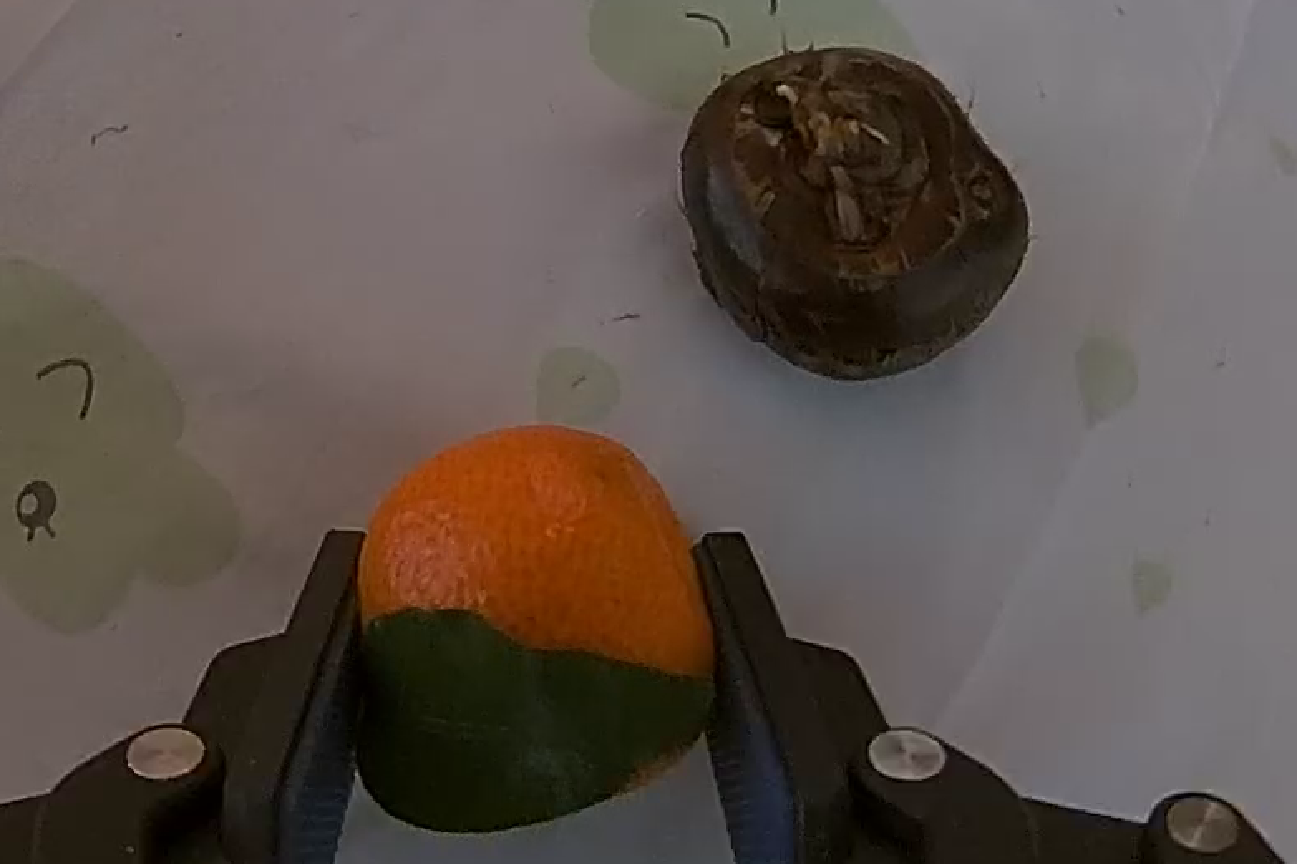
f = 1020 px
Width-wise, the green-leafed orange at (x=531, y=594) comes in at 35 millimeters.
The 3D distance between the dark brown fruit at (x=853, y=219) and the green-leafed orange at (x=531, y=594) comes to 57 millimeters.
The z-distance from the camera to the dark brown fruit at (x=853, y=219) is 116 millimeters.
